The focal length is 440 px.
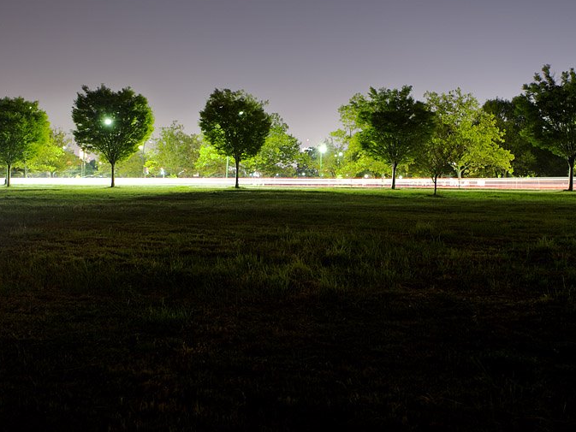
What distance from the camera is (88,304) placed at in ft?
18.8

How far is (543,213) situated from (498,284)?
12648 millimetres

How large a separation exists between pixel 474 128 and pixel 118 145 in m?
38.6

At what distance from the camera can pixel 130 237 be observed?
428 inches

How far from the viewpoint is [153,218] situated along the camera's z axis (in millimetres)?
15211

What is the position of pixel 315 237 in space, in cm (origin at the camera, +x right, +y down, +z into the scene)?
(66, 52, 1059)

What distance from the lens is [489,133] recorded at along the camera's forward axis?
166ft

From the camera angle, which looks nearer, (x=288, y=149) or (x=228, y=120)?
(x=228, y=120)

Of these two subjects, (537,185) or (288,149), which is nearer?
(537,185)

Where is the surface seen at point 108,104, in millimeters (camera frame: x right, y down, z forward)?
(-17416, -10777, 41938)

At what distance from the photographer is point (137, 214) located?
655 inches

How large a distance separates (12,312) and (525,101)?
130 ft

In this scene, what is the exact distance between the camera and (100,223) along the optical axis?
44.6 feet

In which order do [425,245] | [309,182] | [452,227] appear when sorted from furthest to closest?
[309,182], [452,227], [425,245]

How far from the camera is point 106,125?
1662 inches

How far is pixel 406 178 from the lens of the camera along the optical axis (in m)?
61.8

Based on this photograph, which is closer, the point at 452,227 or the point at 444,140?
the point at 452,227

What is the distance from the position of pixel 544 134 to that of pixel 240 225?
32.2 metres

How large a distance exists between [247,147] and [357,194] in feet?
44.0

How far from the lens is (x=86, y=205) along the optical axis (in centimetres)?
2032

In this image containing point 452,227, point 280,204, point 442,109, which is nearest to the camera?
point 452,227

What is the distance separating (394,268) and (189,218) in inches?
372

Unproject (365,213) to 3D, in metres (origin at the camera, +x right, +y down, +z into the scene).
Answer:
(3.05, -0.10, 17.12)
